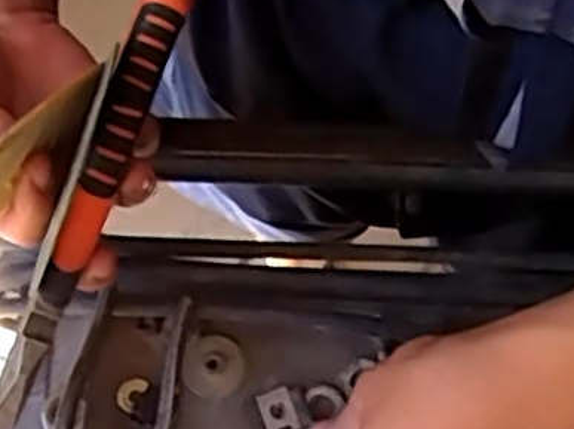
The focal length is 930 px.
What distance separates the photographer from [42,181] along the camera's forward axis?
1.172 ft

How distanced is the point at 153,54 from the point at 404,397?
163 mm

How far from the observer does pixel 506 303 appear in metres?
0.458

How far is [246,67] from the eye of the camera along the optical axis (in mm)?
471

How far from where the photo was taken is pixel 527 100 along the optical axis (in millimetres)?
400

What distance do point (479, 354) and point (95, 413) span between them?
0.191 m

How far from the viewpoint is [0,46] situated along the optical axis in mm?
417

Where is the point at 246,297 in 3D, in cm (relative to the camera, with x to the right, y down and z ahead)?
(-1.9, 3.9, 43.5)

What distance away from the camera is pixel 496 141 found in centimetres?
43.4

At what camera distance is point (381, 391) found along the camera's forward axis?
368mm

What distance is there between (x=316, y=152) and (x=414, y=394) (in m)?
0.144

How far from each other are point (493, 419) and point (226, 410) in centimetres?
14.5

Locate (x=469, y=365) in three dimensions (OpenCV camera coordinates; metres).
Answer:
(0.067, 0.056, 0.350)

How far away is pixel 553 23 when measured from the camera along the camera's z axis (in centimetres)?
27.1

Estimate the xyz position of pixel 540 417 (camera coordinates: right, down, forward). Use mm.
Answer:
(89, 72, 335)

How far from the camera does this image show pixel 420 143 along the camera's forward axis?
0.461 meters
